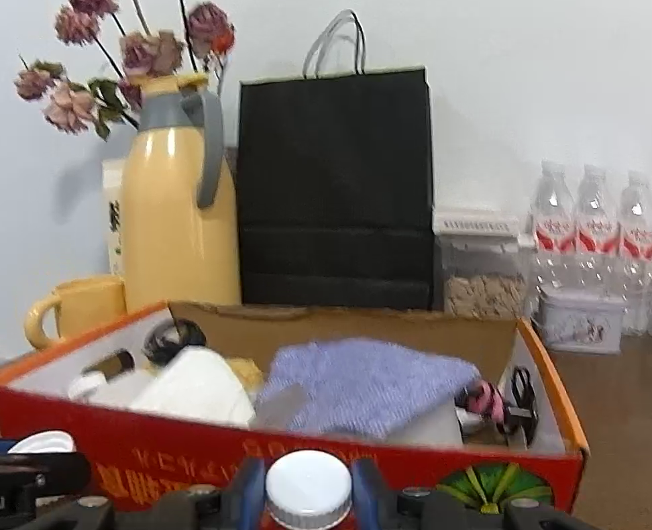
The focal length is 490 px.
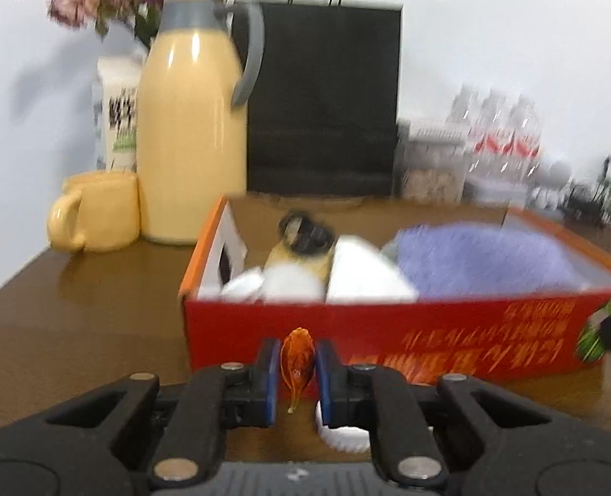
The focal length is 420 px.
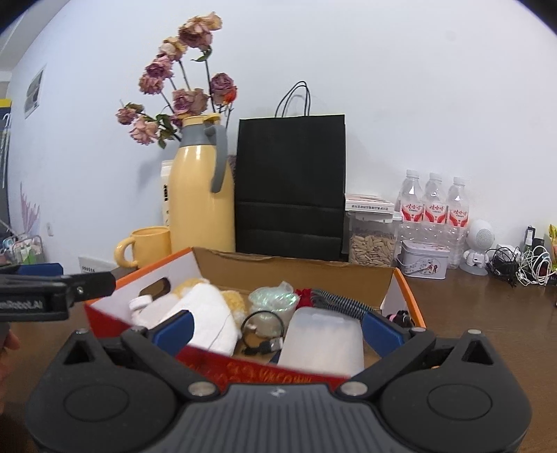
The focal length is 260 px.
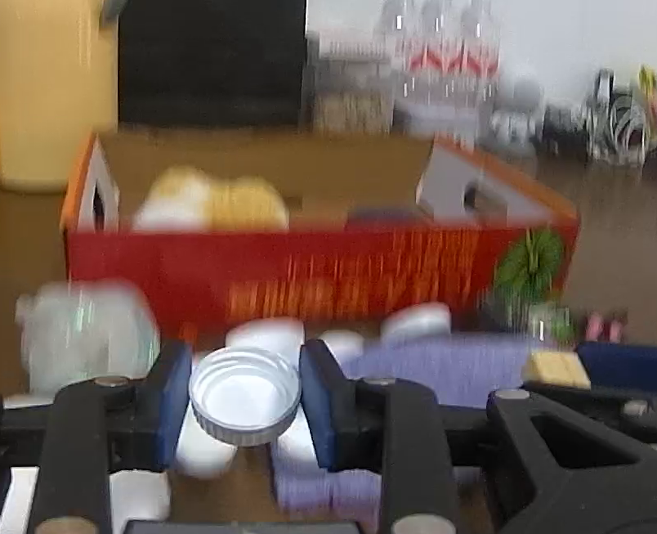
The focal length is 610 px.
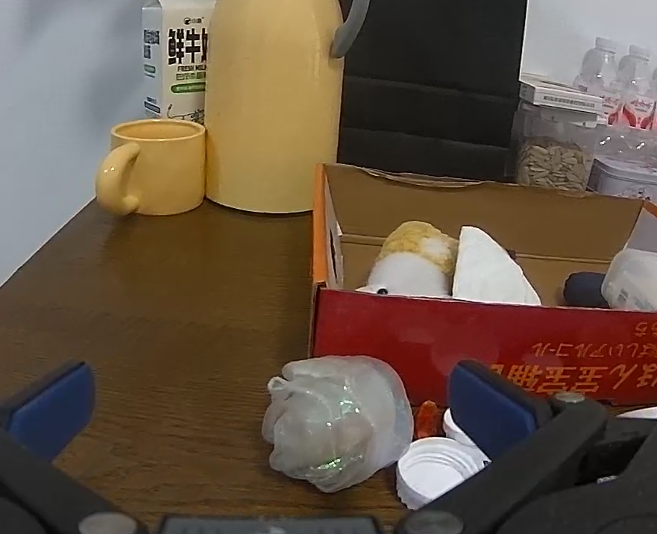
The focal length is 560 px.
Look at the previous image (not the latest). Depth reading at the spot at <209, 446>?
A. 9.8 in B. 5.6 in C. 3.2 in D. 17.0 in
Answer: A.
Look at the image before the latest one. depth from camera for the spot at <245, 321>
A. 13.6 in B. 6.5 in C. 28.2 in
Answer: A.
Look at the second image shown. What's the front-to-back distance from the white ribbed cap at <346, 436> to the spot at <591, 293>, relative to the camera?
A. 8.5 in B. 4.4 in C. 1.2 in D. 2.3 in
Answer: C.
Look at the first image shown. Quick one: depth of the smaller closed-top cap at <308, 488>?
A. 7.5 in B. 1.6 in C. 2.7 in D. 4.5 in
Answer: D.
